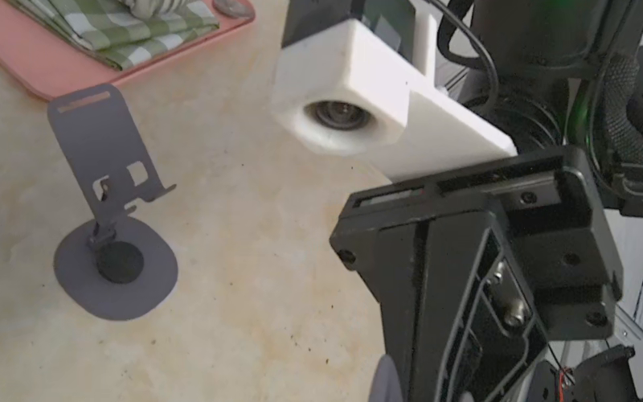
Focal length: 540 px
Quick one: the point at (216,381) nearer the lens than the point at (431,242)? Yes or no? no
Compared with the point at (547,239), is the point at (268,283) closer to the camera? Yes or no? no
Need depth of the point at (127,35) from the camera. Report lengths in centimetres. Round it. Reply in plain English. The point at (127,35) sits about 55cm away.
